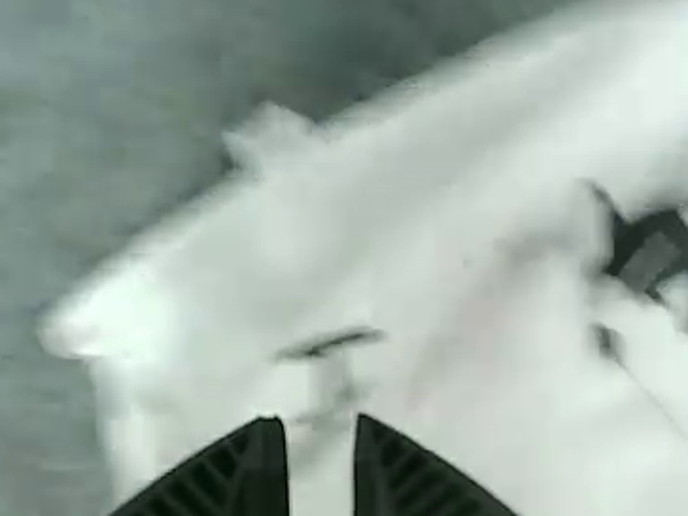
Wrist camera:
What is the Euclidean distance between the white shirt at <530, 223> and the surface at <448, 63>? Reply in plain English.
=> The actual distance between the white shirt at <530, 223> and the surface at <448, 63> is close to 0.042 metres.
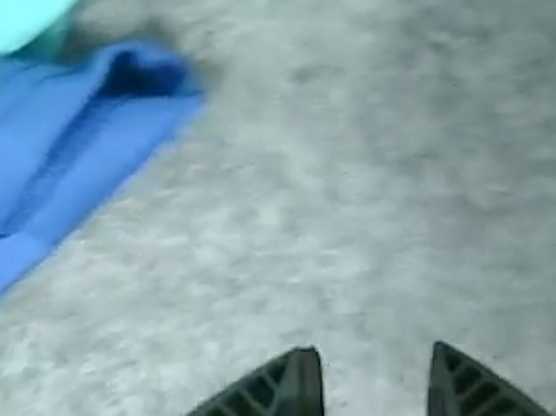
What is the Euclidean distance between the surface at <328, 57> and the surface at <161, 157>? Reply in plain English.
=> The actual distance between the surface at <328, 57> and the surface at <161, 157> is close to 0.047 metres.
